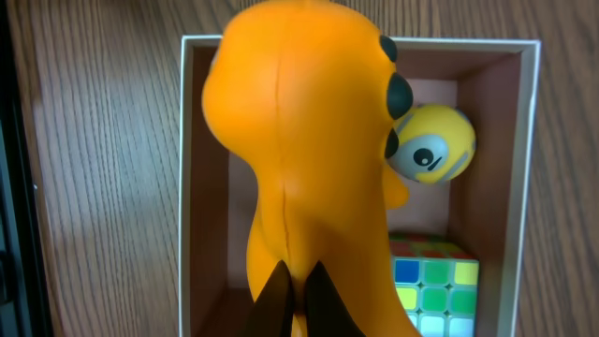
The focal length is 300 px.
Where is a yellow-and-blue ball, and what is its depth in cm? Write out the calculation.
Location: (431, 158)
Opposite edges: (427, 183), (440, 105)
Apparent size = √((440 − 427)² + (183 − 105)²) = 79 px
True size ≈ 5.3 cm
Depth = focal length × true size ÷ apparent size = 300 × 5.3 ÷ 79 = 20.1 cm
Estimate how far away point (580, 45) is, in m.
0.239
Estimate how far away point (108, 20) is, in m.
0.264
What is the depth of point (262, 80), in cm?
7.8
